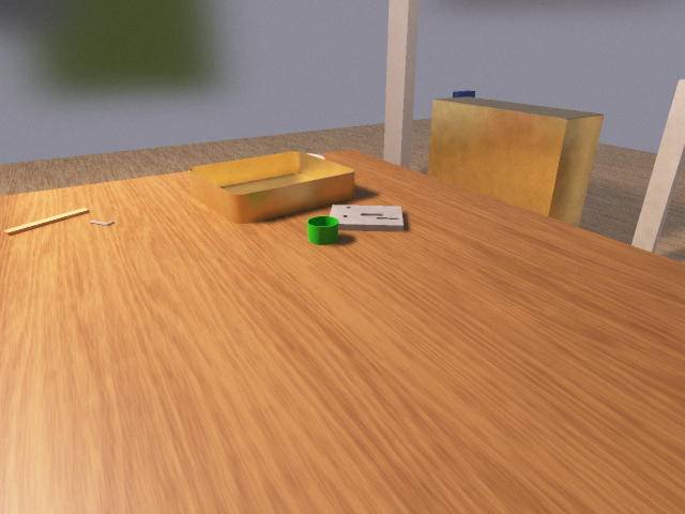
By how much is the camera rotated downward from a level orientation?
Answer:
25°
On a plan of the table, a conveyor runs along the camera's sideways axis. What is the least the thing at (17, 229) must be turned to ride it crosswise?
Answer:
34°
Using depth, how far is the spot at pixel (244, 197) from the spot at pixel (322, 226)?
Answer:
17.0 cm
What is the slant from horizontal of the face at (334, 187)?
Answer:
90°
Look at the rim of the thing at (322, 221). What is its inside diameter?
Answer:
5.4 cm
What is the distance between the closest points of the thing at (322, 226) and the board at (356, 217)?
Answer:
1.9 cm
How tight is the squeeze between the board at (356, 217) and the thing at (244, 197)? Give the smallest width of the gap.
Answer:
4.2 cm
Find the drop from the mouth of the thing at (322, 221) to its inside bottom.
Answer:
3.2 cm
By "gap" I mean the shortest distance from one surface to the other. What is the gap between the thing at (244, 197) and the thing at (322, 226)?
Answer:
13.1 cm
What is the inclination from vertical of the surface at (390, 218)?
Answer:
89°
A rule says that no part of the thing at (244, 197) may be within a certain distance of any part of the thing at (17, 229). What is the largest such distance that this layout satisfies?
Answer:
22.0 cm
